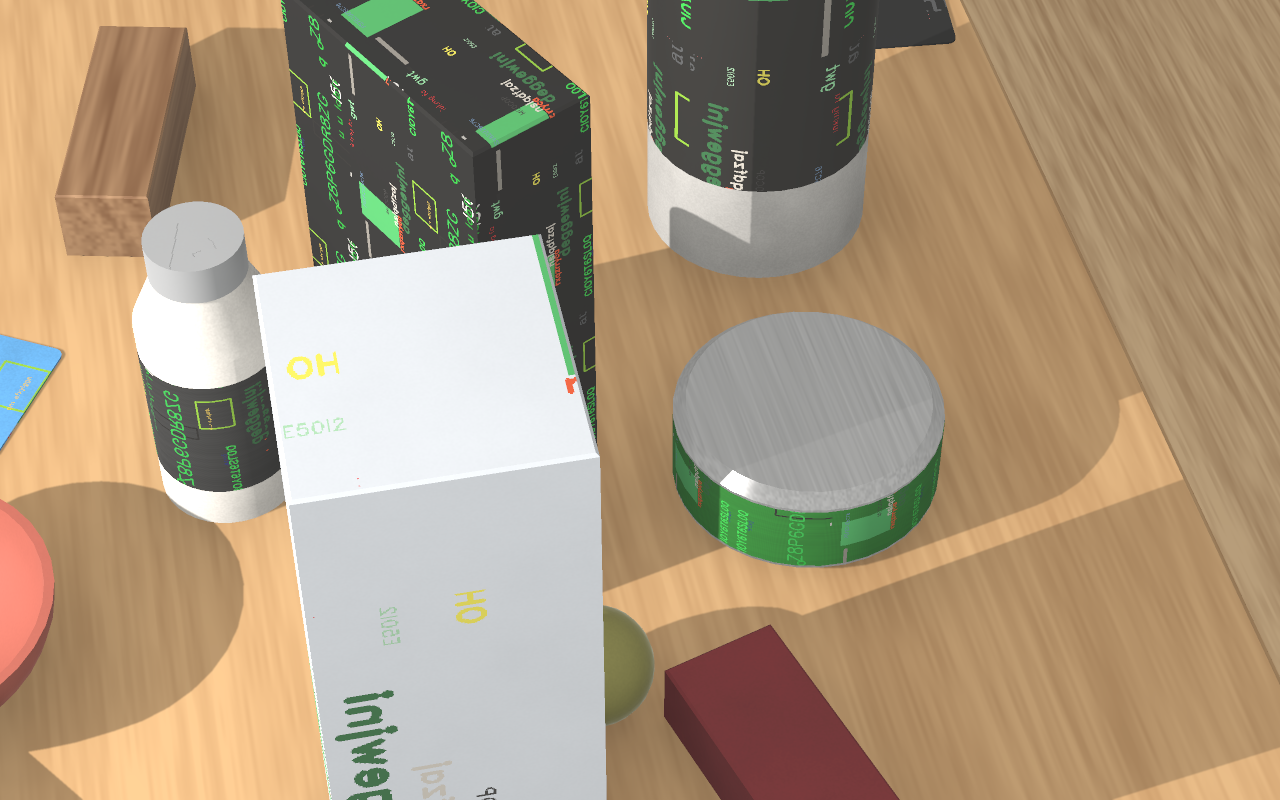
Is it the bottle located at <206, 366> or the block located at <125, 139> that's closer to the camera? the bottle
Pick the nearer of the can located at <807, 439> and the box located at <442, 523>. the box
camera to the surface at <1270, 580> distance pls 165.0 cm
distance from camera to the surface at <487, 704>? 66.4 cm
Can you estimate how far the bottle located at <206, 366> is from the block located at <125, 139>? 16.3 cm
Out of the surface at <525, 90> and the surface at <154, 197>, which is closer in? the surface at <525, 90>
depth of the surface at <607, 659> 78.8 cm
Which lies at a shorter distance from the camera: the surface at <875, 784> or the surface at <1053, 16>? the surface at <875, 784>
